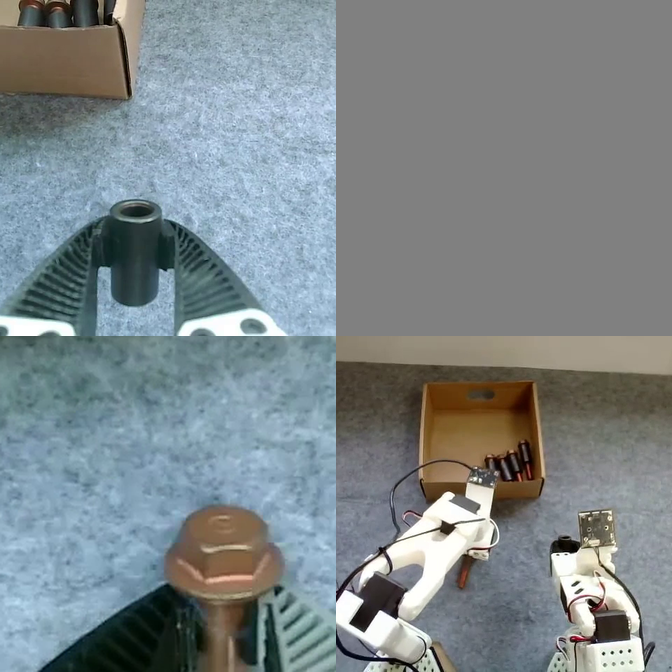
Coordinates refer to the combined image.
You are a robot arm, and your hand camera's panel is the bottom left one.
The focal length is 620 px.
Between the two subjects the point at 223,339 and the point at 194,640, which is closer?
the point at 223,339

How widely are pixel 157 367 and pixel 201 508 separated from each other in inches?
1.01

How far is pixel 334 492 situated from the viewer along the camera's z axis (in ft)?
0.345

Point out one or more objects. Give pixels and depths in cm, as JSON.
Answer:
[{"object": "bolt", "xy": [222, 560], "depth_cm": 10.4}]

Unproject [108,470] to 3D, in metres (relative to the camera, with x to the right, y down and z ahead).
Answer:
(-0.010, -0.006, 0.109)

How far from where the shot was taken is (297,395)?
0.324ft

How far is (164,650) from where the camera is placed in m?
0.104

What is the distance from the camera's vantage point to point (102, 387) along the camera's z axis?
102 millimetres

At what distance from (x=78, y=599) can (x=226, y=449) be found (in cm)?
4.2

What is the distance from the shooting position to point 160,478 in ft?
0.355

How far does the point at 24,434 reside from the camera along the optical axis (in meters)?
0.108

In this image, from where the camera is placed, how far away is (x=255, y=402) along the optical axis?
100mm

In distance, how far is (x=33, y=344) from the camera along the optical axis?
100 mm

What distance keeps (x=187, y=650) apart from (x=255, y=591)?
2.0 centimetres

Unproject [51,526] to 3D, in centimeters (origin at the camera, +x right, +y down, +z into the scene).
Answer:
(-2.1, 0.4, 11.5)

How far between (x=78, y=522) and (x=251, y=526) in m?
0.032
